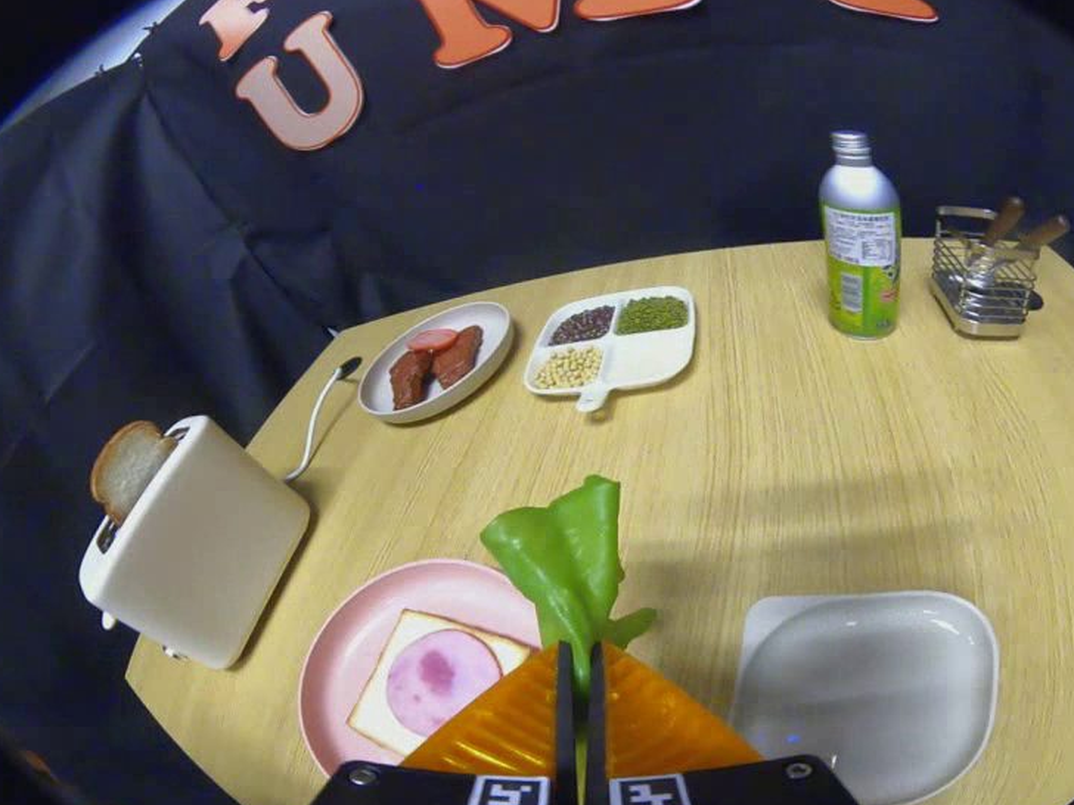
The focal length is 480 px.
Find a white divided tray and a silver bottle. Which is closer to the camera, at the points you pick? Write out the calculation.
White divided tray: at (657, 361), depth ≈ 40.7 cm
Silver bottle: at (860, 238), depth ≈ 27.6 cm
Comparison: 27.6 < 40.7
Answer: silver bottle
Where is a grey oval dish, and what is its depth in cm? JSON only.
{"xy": [496, 332], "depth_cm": 55.1}
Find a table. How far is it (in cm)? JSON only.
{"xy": [878, 462], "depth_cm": 27.4}
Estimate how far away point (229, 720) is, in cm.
28.9
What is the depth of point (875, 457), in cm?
27.7
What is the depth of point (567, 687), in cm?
11.1
